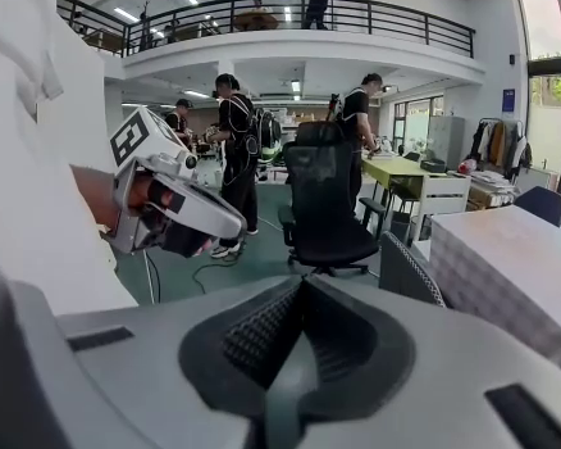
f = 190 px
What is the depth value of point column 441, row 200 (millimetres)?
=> Estimated at 940 mm.
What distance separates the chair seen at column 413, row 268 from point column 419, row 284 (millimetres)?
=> Straight line: 39 mm.
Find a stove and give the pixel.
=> I don't see the stove anywhere in the frame.
